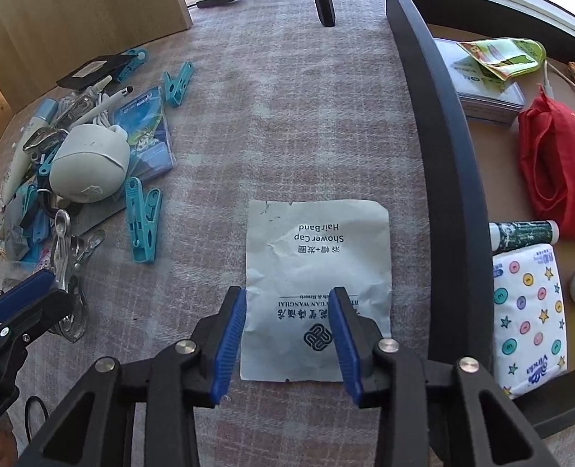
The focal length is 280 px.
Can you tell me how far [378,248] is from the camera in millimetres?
143

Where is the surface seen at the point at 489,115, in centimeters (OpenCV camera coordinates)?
(14.4, -8.2, 14.5)

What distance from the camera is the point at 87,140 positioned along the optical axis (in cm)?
14.3

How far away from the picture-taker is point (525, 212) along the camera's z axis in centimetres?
12.9

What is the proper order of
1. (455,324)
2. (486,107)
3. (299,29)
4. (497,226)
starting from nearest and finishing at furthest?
(455,324) < (497,226) < (486,107) < (299,29)

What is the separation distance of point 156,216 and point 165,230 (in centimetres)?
1.2

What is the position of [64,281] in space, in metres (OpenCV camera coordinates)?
(-0.136, 0.031, 0.128)

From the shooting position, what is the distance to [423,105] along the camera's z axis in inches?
5.72

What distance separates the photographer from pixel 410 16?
141 mm

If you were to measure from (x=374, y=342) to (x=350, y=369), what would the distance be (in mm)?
13

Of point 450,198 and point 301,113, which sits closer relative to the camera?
point 450,198

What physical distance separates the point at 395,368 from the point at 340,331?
3.1cm

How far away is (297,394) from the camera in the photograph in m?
0.128

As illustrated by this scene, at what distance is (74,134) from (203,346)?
0.571ft

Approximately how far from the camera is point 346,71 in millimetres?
191

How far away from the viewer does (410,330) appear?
128 mm

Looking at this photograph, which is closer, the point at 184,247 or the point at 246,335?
the point at 246,335
